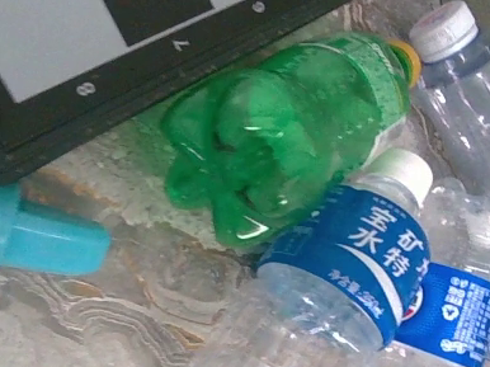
Query: If the blue label at x=452, y=321 slid steadily leftward across the picture while the green bottle at x=265, y=135 stayed put, would their side-to-side gap shrink at first?
Result: yes
Query: If this image loads line by line from the bottom up, which of the green bottle at x=265, y=135 or the blue label at x=452, y=321 appears on screen first?
Result: the blue label
Query: Which of the blue label at x=452, y=321 or the green bottle at x=265, y=135 would a right-to-left scan of the image pass over first?
Result: the blue label
Query: If this photo were placed immediately to the right of another photo, would the checkered board at x=56, y=24 be closer to the join than to this photo's outer edge?
Result: yes
Query: Trimming the picture strip by strip from its bottom, does the blue label at x=452, y=321 survive longer than the green bottle at x=265, y=135?
Result: no
Query: Which edge of the photo, left or right, is the checkered board at x=56, y=24 nearer to?
Result: left
